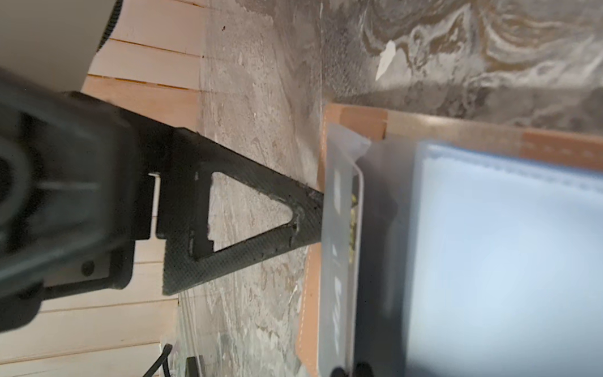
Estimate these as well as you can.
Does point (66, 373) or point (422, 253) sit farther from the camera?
Point (66, 373).
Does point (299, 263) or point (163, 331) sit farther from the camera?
Point (163, 331).
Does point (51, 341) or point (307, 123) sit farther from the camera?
Point (51, 341).
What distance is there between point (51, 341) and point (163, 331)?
~15.8 cm.
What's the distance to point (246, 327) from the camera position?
~27.7 cm.
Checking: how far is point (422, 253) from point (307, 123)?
~10.2 cm.
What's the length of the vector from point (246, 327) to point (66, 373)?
~55.4 cm.
